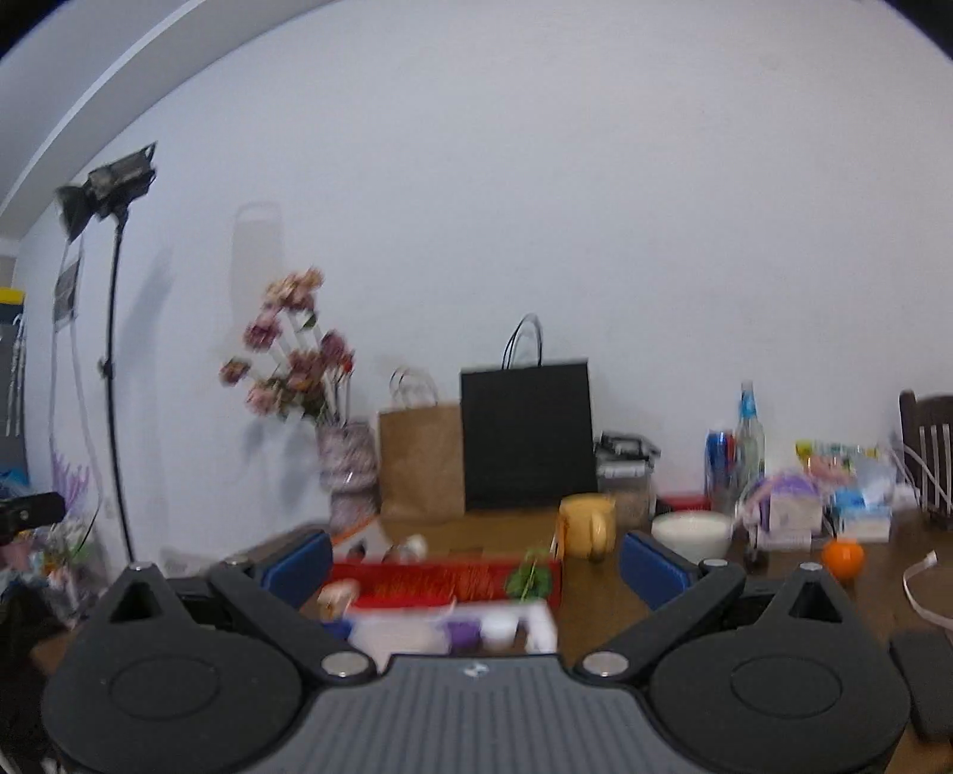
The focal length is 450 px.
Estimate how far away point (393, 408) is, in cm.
102.3
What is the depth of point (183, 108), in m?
1.187
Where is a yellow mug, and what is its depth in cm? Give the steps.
Location: (587, 517)
Endpoints: (559, 527), (615, 527)
Size in pixels = 615 - 559 = 56 px
Actual size ≈ 9.1 cm
Distance from the camera = focal length × actual size / size in pixels = 450 × 9.1 / 56 = 73.1 cm
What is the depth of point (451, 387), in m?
0.991
